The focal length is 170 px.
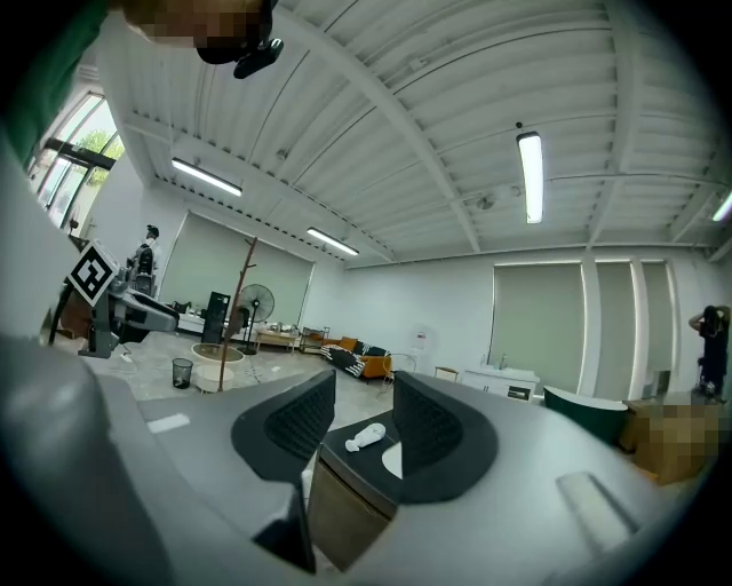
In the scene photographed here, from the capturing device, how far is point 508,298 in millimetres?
2366

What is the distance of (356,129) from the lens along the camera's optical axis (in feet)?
4.358

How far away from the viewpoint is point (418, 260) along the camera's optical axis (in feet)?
11.567

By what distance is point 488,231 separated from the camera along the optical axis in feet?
7.661

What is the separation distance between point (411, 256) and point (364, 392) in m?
2.820

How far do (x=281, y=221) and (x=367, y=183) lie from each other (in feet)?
7.361

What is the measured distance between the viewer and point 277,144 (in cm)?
156.6

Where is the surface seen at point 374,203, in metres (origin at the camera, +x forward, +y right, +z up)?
(2.404, 0.206, 1.229)

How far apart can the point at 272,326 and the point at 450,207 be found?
4.459 meters

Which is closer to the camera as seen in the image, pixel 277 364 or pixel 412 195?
pixel 412 195

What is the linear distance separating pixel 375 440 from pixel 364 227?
311.9cm

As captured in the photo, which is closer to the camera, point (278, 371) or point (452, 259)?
point (278, 371)

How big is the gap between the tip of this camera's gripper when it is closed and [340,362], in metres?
3.806

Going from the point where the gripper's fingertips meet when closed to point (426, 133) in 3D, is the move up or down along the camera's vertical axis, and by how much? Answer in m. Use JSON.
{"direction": "up", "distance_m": 1.468}

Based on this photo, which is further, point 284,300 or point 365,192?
point 284,300

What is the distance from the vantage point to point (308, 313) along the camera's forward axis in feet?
14.991

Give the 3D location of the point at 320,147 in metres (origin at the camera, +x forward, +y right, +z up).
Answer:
(1.582, -0.441, 1.541)

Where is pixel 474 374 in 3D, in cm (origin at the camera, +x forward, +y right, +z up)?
(196.0, 155.3, -121.8)

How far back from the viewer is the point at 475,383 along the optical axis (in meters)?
1.907

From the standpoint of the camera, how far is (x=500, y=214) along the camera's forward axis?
6.281ft

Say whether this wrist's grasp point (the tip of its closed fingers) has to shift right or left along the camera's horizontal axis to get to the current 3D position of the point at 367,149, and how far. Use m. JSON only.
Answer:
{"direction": "right", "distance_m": 0.082}

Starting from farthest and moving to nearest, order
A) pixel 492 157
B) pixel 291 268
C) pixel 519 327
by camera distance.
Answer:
1. pixel 291 268
2. pixel 519 327
3. pixel 492 157

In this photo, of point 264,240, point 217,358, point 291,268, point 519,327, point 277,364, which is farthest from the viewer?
point 291,268

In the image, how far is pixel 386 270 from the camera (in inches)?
169.38

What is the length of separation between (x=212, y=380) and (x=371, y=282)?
12.557 feet

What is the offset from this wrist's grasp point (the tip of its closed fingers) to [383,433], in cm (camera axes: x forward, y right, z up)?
(40.1, 9.0, -47.8)

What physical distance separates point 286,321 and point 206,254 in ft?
8.228
